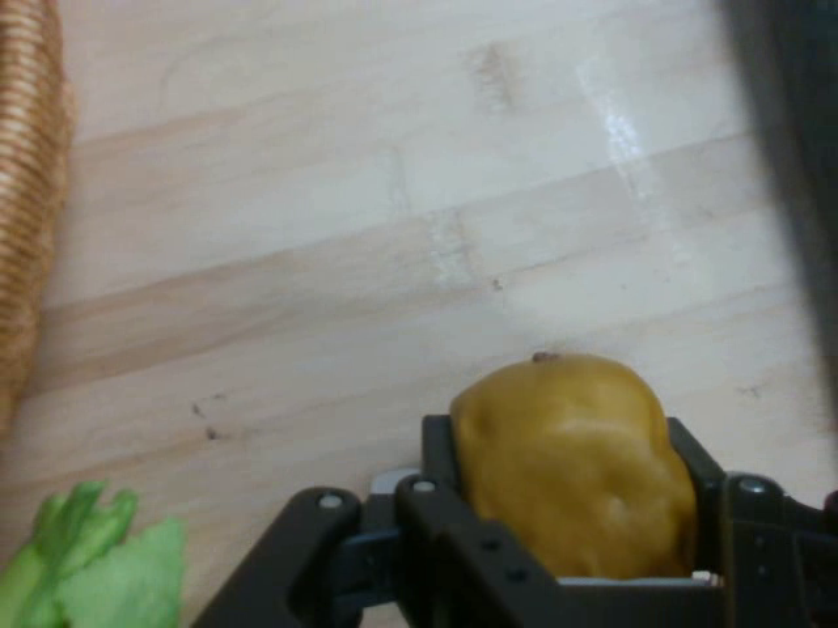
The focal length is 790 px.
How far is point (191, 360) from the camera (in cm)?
23.2
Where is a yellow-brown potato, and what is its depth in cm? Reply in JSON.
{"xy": [576, 466], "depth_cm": 14.8}
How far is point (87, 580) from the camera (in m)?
0.210
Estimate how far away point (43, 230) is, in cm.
17.8
